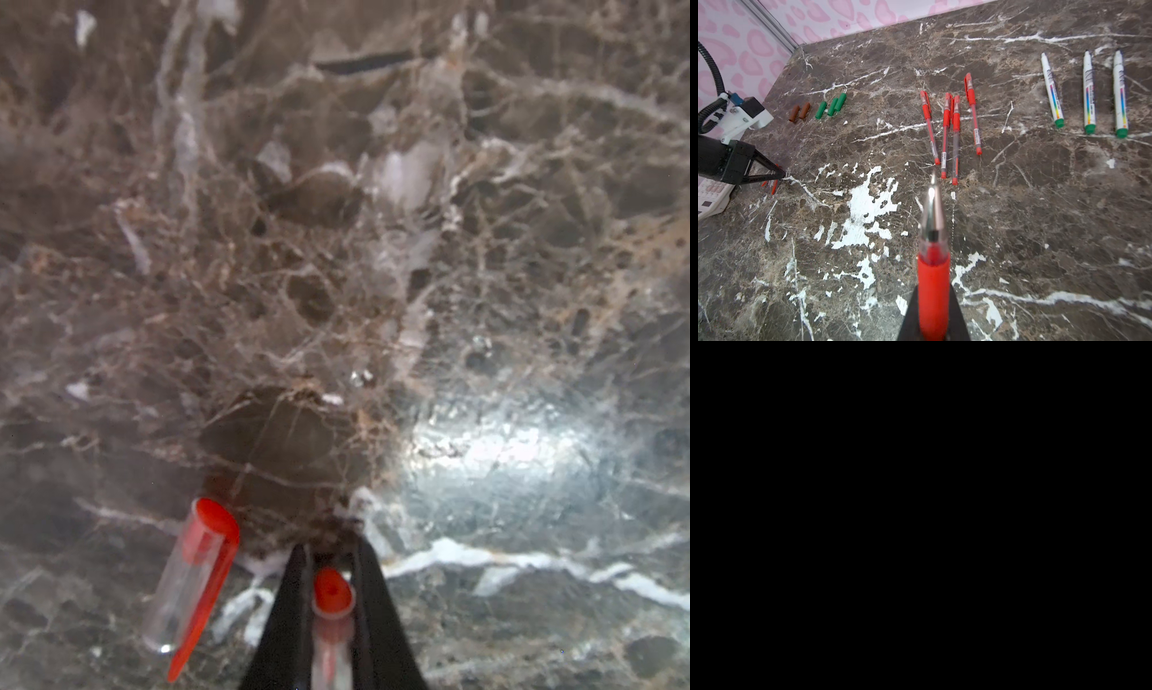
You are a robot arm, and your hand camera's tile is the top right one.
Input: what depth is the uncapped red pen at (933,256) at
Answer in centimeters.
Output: The camera is 5.4 cm from the uncapped red pen at (933,256).
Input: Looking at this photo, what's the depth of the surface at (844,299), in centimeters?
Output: Roughly 26.9 cm.
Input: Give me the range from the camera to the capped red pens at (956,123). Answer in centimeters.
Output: Close to 30.1 cm.
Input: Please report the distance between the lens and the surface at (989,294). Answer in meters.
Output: About 0.211 m from the camera.
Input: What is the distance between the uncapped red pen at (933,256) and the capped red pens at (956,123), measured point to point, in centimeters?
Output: The distance is about 26.8 cm.
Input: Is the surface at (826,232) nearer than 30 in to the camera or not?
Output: Yes
